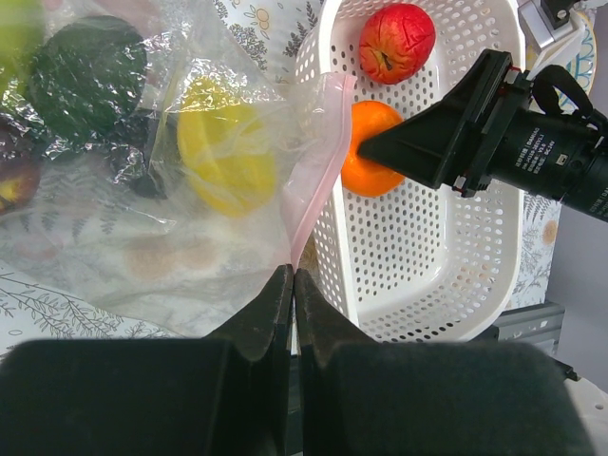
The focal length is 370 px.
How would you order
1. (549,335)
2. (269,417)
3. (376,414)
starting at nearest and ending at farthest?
(376,414)
(269,417)
(549,335)

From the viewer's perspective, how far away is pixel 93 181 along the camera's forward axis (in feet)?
0.92

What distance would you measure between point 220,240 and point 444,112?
0.21 m

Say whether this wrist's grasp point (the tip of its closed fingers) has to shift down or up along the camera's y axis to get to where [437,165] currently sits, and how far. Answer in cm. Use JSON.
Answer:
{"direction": "up", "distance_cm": 6.8}

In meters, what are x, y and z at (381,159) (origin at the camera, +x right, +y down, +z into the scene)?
(0.072, -0.061, 0.314)

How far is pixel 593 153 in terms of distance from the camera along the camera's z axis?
0.787ft

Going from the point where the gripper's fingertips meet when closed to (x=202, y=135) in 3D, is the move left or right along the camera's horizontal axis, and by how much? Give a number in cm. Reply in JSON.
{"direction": "left", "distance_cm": 5.6}

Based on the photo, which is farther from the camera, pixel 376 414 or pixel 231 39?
pixel 231 39

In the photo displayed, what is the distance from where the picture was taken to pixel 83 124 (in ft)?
0.81

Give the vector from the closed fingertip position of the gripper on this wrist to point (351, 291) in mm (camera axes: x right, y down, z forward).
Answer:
(46, 30, 153)

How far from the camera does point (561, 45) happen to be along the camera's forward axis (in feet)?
1.52

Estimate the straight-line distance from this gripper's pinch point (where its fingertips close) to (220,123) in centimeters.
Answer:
12.7

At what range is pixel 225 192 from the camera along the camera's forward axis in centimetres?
25.0

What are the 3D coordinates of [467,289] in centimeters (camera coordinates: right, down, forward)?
(20.7, 7.0, 44.8)

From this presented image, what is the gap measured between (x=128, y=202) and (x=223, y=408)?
0.966ft

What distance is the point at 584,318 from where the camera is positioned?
0.64 metres

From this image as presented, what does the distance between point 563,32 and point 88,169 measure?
55.9 cm

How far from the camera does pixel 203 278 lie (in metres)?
0.34

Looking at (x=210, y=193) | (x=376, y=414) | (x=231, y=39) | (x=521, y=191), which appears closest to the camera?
(x=376, y=414)

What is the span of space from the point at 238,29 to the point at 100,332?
0.28 meters

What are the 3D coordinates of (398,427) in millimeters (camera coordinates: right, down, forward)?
(8, 16, 29)

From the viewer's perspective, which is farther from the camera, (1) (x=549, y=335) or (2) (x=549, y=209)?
(1) (x=549, y=335)

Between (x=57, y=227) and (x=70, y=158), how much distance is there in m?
0.05

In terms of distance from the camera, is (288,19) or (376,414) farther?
(288,19)

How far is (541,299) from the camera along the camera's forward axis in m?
0.63

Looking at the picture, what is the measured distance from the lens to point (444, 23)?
38.0cm

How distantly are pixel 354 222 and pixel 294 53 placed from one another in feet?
0.58
